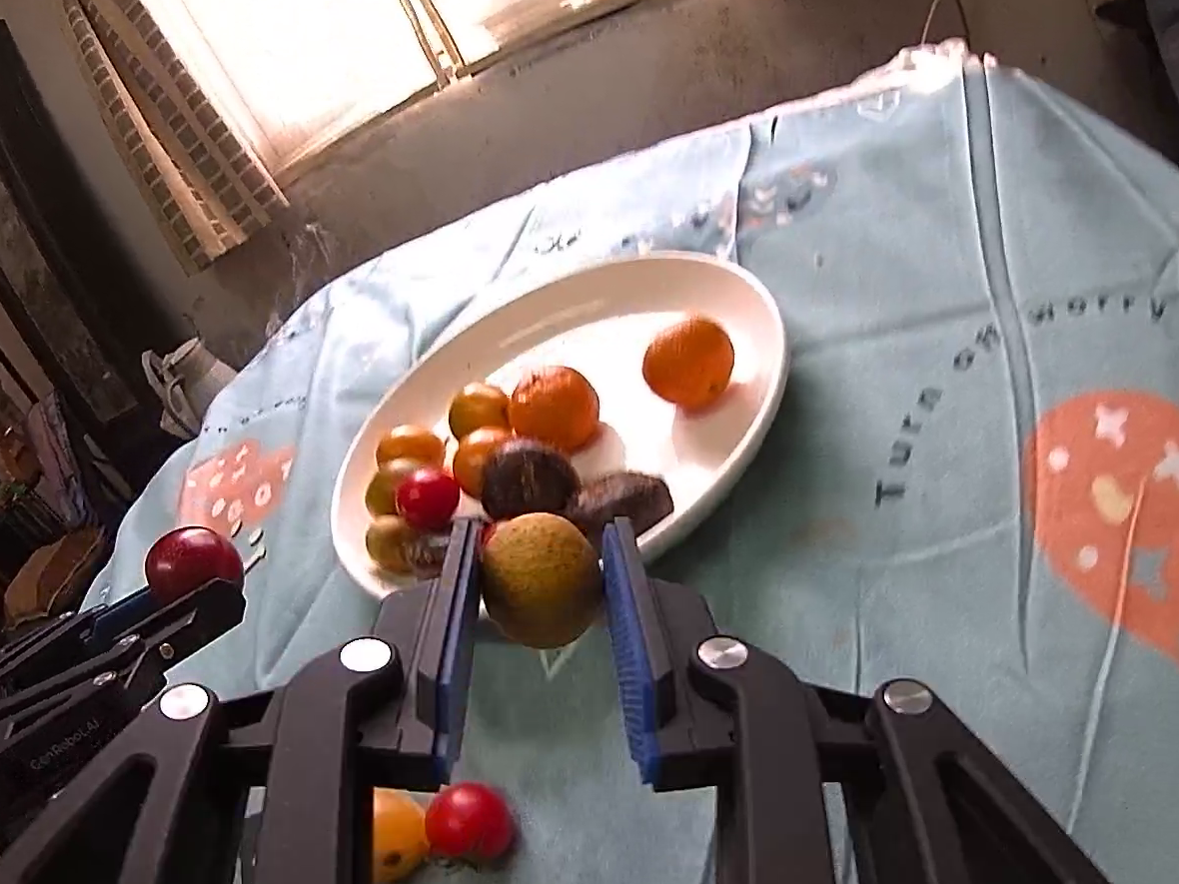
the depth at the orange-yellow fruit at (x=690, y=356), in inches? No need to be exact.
About 11 in.
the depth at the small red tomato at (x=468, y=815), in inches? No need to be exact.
About 6 in.
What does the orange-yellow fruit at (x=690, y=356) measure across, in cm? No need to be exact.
Probably around 4 cm.
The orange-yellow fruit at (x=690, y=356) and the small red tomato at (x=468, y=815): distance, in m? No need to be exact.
0.21 m
